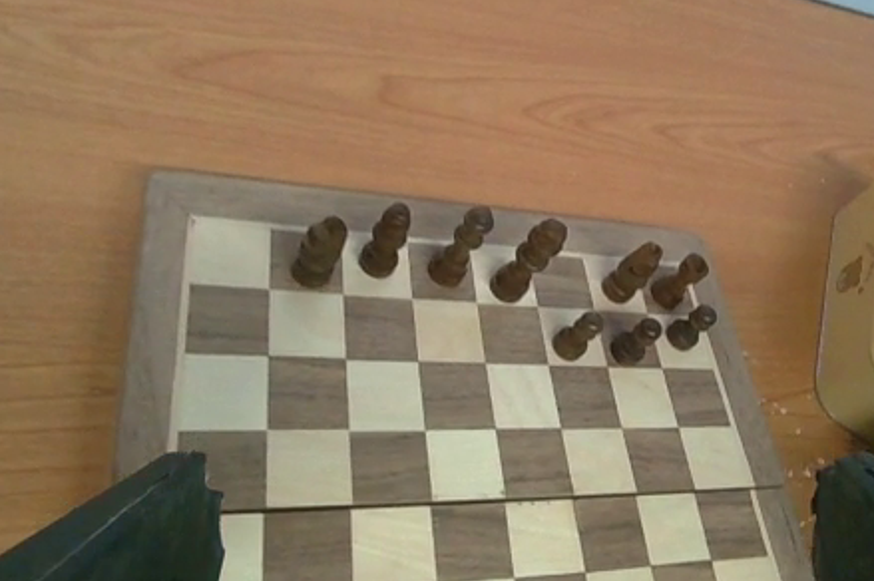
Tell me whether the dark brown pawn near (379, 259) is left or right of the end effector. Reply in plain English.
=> Hmm, left.
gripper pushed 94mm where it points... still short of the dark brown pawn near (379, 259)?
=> Yep
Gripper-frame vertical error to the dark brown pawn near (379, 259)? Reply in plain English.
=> Move 85mm down.
